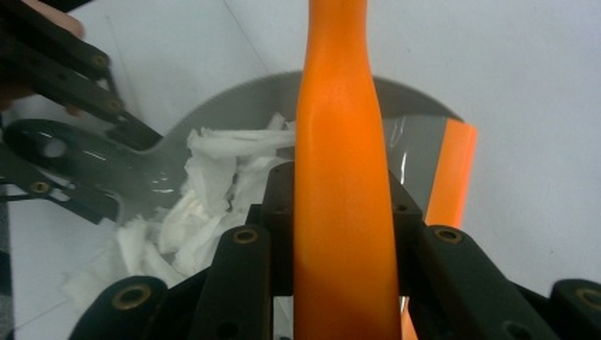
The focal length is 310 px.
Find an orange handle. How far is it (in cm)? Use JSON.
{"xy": [340, 106], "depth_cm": 8.3}
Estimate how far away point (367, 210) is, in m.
0.074
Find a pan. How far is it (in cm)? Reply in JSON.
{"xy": [244, 97], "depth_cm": 16.1}
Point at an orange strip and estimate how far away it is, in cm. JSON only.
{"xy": [454, 176], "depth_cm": 15.0}
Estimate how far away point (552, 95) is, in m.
0.161
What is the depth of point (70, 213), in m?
0.192
